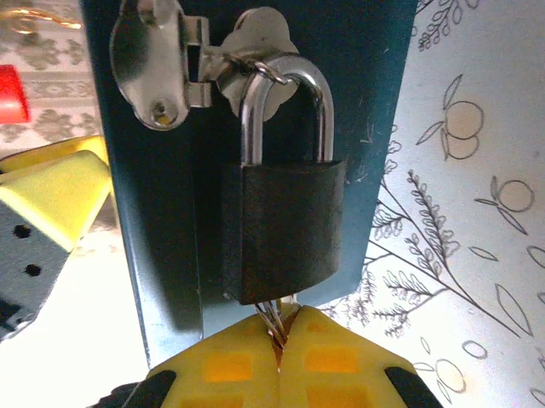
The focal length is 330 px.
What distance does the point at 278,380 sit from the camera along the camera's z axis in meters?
0.06

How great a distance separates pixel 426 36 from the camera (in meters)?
0.08

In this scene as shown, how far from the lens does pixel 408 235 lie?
9.7 cm

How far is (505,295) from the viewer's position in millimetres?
75

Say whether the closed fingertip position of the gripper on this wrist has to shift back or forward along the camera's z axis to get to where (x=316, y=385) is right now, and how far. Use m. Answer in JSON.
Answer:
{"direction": "back", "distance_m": 0.035}

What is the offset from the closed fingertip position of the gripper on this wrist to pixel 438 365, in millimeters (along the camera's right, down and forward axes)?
(46, 11, 2)

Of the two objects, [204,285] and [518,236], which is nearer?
[518,236]

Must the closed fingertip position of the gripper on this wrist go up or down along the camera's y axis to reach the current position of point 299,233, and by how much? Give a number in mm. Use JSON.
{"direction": "up", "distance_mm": 29}

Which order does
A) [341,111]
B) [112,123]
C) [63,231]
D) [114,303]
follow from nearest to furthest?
[112,123] < [341,111] < [63,231] < [114,303]

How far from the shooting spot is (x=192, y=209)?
0.267 feet

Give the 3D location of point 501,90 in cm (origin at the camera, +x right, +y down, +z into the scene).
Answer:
(4.7, -2.3, 6.8)

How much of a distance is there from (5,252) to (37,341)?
73.5 cm

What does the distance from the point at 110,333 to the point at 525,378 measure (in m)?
0.84

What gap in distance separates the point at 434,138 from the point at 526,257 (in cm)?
3.4

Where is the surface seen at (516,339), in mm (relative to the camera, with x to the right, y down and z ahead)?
(55, 31, 74)

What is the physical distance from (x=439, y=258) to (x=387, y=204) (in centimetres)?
2.2

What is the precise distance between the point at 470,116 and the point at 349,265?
6.2 centimetres

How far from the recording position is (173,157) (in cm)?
7.5

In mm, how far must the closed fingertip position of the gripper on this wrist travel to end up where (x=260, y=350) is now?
25

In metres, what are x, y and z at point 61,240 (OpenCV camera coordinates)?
(-0.084, 0.015, 0.129)

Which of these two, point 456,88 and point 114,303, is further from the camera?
point 114,303

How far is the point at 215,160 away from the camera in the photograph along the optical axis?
0.08 m

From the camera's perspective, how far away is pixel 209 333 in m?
0.10

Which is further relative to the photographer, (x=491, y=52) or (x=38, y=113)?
(x=38, y=113)

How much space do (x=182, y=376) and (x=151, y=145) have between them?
1.85 inches

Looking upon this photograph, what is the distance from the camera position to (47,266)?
0.13 m

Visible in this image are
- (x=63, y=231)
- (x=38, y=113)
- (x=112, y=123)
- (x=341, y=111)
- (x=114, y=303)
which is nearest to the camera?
(x=112, y=123)
